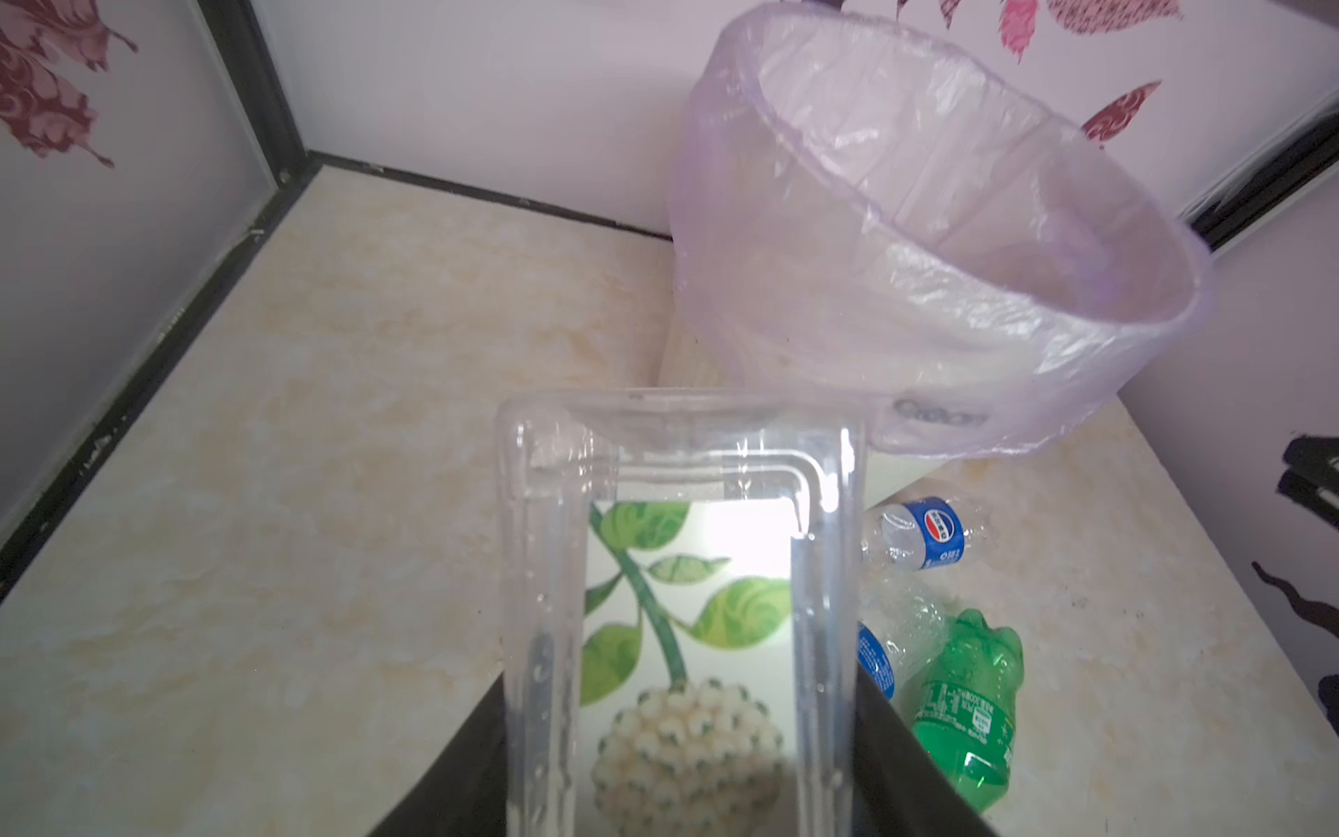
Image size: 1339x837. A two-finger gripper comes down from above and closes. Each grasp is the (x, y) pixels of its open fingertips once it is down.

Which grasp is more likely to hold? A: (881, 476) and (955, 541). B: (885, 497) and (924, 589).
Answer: B

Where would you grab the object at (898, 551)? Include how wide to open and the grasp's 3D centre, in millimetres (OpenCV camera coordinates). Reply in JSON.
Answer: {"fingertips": [[891, 499], [929, 584]], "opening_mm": 74, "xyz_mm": [212, 120, 426]}

